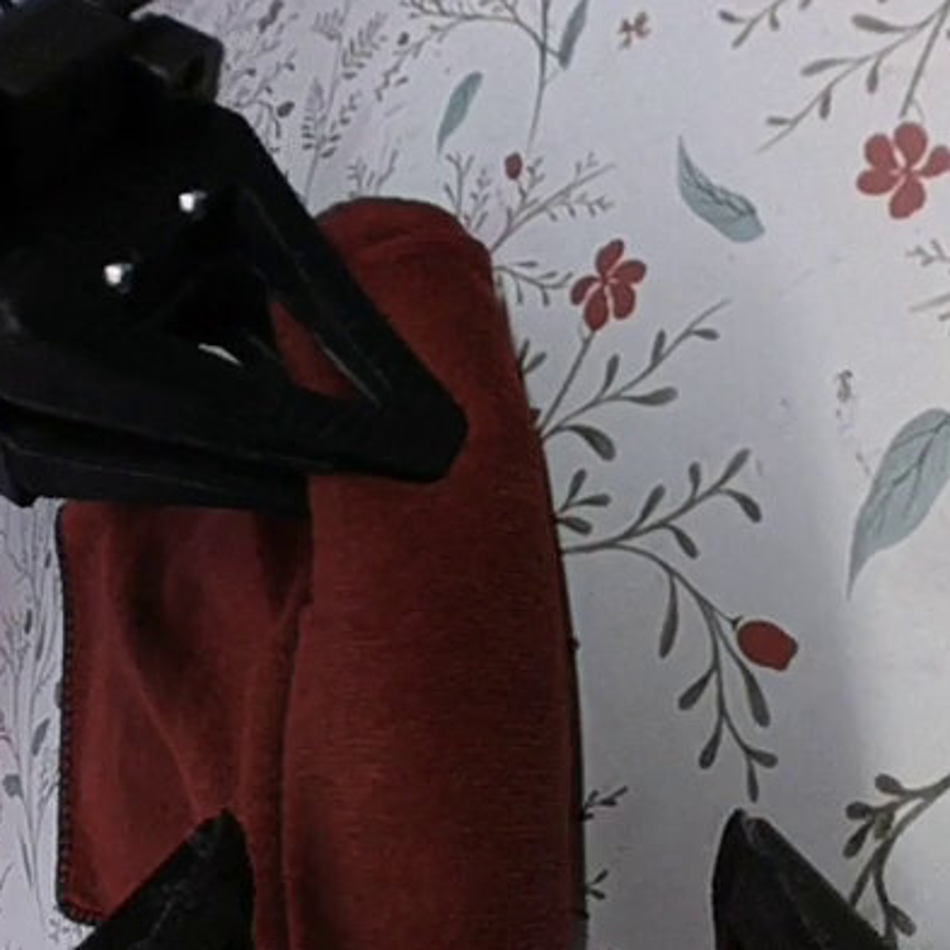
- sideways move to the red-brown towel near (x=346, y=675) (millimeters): left by 21
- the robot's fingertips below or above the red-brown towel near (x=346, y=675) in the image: below
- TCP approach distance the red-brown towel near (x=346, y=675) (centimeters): 3.2
